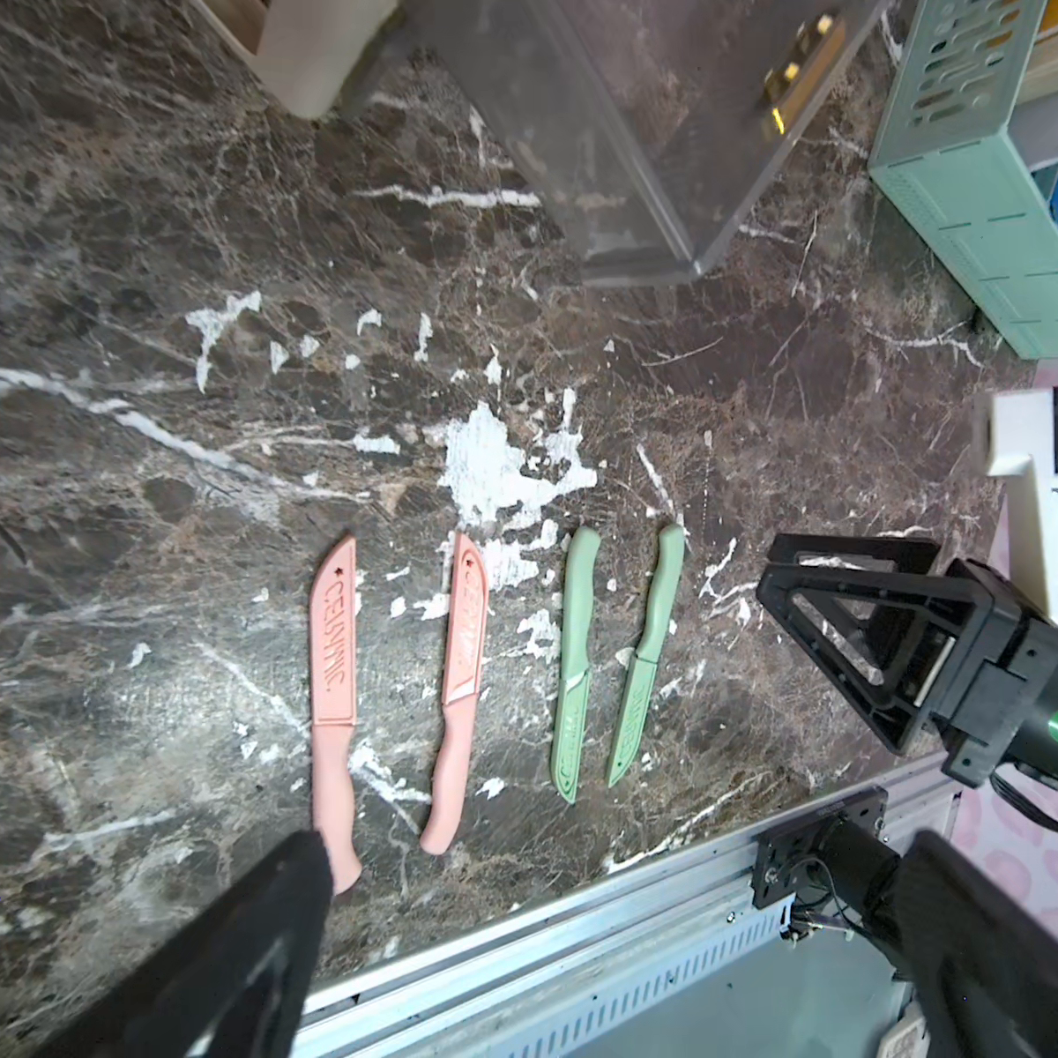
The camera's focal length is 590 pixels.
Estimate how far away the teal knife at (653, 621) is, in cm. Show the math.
True size ~ 16.8 cm
Opposite edges: (618, 780), (676, 525)
Size in the image = sqrt((676 - 618)**2 + (780 - 525)**2) = 262 px
Depth = focal length * true size / size in the image = 590 * 16.8 / 262 = 37.8 cm
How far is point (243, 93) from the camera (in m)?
0.220
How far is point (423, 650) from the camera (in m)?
0.308
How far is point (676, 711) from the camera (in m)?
0.428
